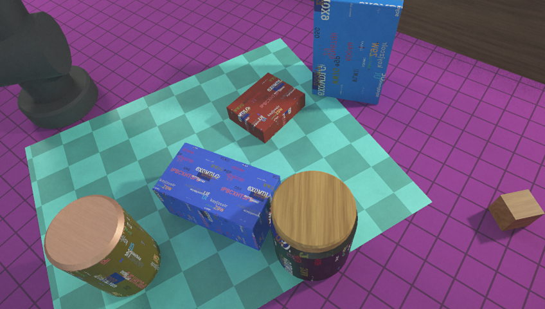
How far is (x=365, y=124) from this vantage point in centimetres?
50.5

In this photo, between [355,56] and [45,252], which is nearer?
[45,252]

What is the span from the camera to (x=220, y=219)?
1.245 ft

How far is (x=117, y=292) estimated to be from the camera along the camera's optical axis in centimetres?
37.6

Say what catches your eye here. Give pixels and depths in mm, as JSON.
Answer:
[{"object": "jar", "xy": [313, 224], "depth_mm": 319}, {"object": "block", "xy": [515, 210], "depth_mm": 385}, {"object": "box", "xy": [219, 194], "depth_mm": 387}]

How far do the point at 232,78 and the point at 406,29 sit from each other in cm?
41.1

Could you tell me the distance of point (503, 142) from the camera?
1.547ft

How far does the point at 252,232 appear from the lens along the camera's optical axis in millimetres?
365

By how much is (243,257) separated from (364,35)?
0.992ft

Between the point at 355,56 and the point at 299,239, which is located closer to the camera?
the point at 299,239

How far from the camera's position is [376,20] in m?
0.413

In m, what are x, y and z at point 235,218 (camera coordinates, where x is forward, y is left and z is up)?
(0.370, 0.038, -0.067)

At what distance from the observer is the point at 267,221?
404mm

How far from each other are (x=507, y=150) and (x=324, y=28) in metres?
0.287

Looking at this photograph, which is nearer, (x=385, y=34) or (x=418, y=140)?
(x=385, y=34)

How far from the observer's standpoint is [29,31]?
447 mm

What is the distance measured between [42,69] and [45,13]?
0.077 m

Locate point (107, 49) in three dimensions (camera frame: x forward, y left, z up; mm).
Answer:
(645, 300, 191)
